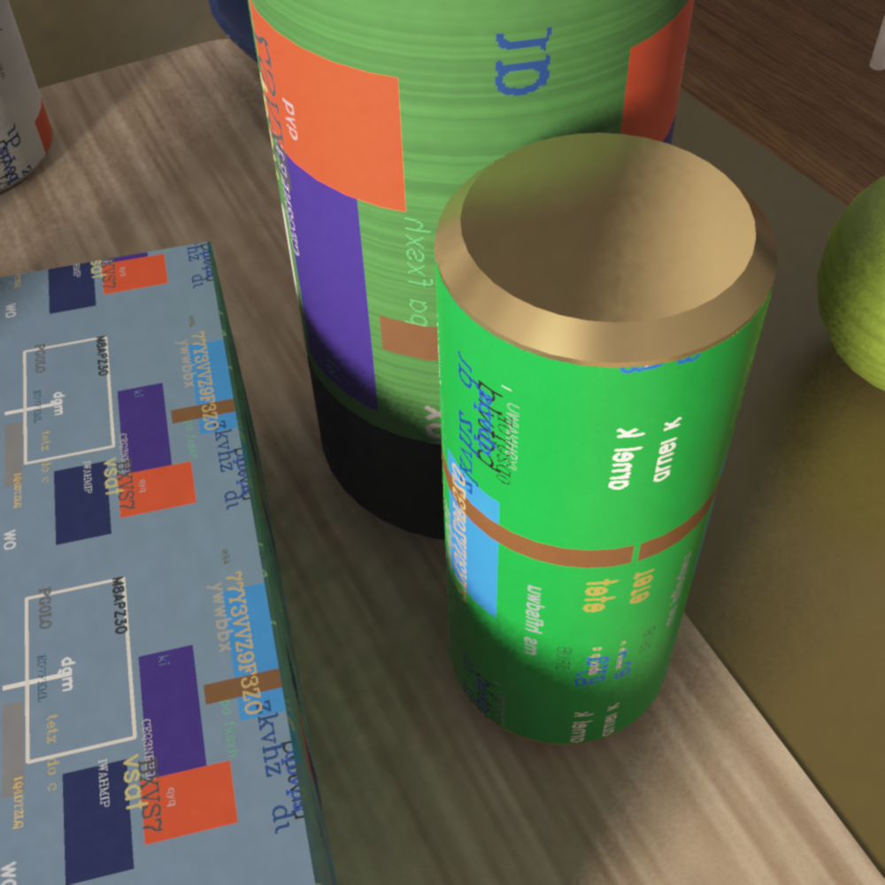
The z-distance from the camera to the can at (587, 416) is 16.7 cm.
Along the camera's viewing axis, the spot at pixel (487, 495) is 19.4 cm out.
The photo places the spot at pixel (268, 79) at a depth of 21.7 cm.
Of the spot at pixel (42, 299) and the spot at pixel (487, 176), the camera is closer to the spot at pixel (487, 176).
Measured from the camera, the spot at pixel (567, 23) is 18.5 cm away.
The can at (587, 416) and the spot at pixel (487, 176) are 4.3 cm apart.
